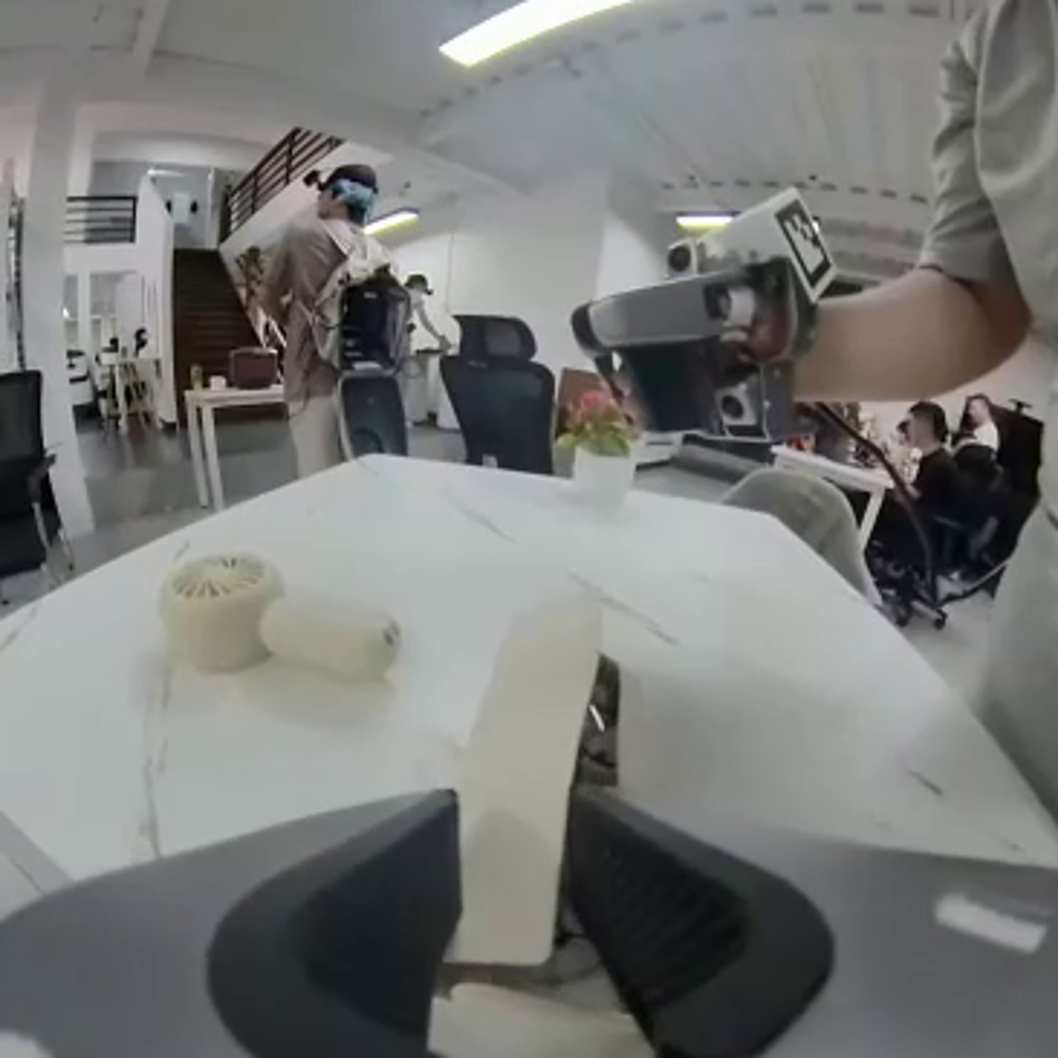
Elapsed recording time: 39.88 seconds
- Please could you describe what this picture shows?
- A gripper holds a long cream-coloured piece over a white marbled table with other cream-coloured parts and a potted plant, while people stand and sit in a bright office with a staircase behind.
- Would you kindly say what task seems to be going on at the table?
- Handling a cream-coloured part with a gripper
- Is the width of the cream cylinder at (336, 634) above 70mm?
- No
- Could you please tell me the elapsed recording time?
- The elapsed recording time is 39.88 seconds.
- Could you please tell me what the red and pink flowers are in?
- A white pot
